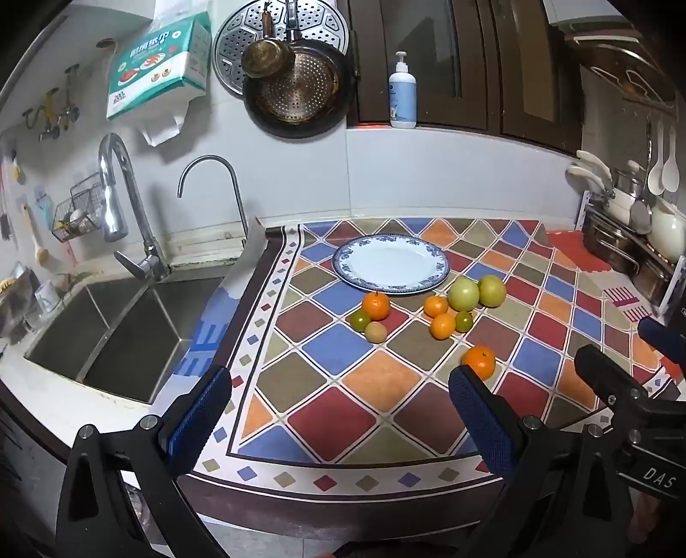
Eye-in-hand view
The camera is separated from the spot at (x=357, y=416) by 10 inches.
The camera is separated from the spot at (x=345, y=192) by 22 inches.
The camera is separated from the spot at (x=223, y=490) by 7 inches.
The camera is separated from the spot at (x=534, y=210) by 22 inches.
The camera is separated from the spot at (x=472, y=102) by 19 inches.
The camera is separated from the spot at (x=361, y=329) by 14 inches.
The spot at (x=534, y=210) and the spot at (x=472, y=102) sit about 13 inches from each other.
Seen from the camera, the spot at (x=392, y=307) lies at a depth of 15 inches.
